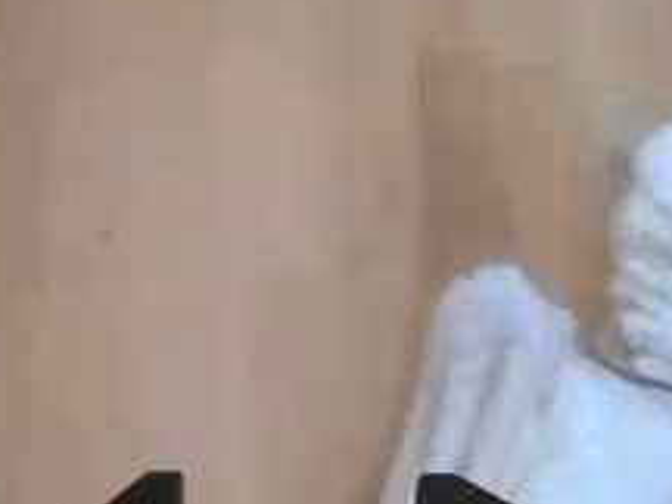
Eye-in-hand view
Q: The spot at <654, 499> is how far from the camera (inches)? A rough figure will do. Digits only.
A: 8
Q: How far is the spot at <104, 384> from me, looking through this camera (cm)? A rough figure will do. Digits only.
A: 21
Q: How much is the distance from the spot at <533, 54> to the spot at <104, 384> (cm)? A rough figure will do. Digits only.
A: 15
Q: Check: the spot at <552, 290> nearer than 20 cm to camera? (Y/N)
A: N
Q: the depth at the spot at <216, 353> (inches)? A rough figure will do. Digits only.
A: 9
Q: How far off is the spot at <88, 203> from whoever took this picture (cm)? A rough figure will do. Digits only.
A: 23
